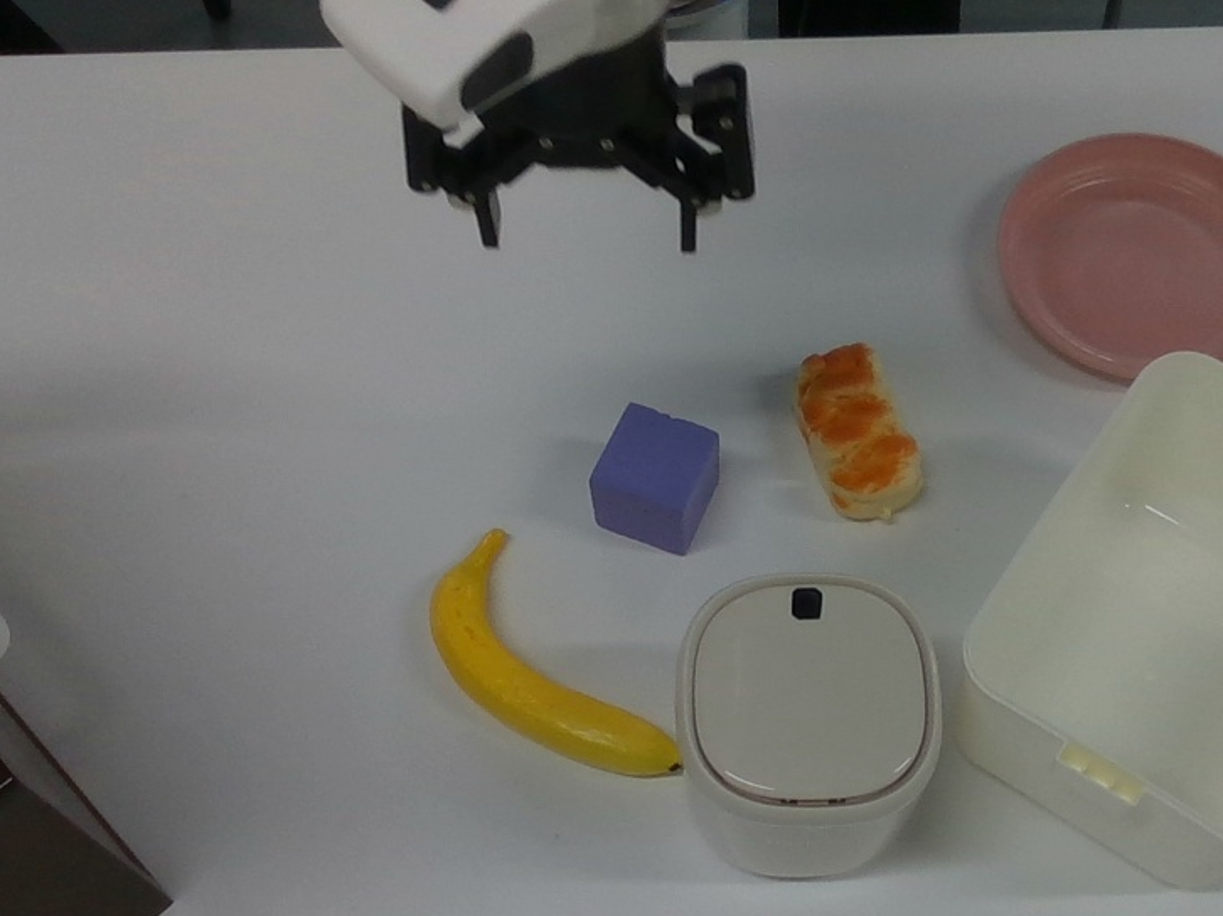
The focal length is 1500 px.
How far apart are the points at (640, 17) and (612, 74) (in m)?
0.031
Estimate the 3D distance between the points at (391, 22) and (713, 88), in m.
0.157
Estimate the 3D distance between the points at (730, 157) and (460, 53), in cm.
16.5
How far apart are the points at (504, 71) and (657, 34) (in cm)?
7.9
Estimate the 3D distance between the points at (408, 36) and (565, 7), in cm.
5.4
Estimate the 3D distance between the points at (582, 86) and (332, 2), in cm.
9.6
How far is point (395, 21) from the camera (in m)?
0.509
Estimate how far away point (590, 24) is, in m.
0.530
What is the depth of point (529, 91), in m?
0.572
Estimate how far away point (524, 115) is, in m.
0.586
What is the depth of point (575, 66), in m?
0.557
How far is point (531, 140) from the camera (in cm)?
62.3
